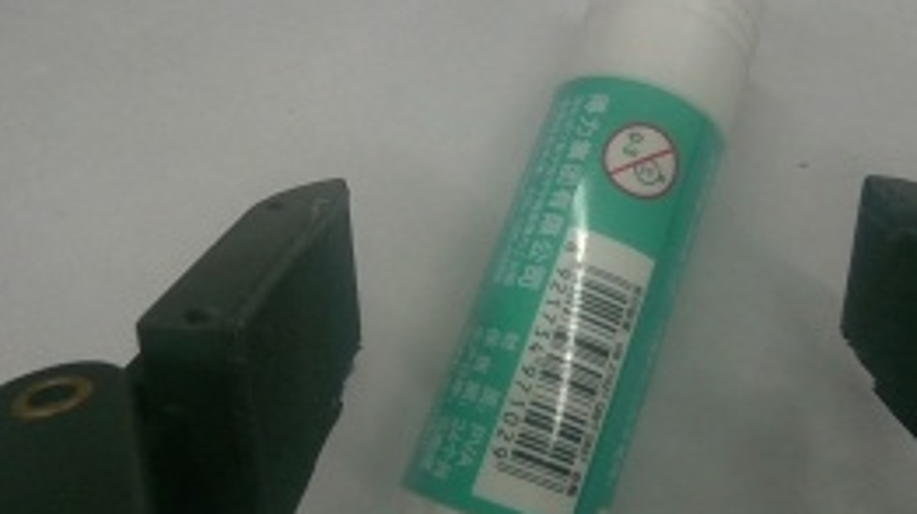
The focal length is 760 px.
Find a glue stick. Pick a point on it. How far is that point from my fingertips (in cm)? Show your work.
Where the fingertips would meet: pixel (607, 292), depth ≈ 11.2 cm
Glue stick: pixel (526, 435), depth ≈ 8.3 cm
Ahead = object depth - fingertip depth = 8.3 - 11.2 = -2.9 cm
Right of the fingertips ≈ -1.1 cm
Down from the fingertips ≈ 1.4 cm
Distance = √(ahead² + right² + down²) = √((-2.9)² + (-1.1)² + 1.4²) = 3.4 cm
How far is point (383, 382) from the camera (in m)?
0.110
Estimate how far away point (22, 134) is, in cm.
12.6
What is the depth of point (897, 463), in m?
0.104
